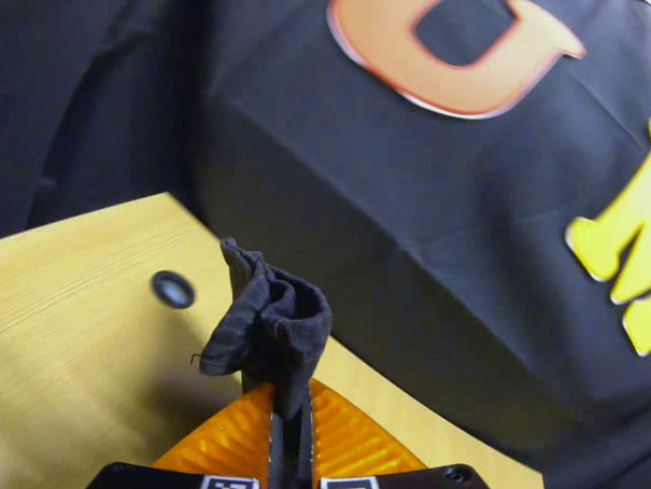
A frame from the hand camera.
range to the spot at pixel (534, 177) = 38cm
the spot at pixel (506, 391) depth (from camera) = 47cm
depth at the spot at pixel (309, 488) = 7cm
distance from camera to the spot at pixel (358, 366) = 49cm
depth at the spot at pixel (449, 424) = 51cm
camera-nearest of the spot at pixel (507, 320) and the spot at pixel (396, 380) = The spot at pixel (507, 320)
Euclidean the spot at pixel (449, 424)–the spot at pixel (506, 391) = 13cm
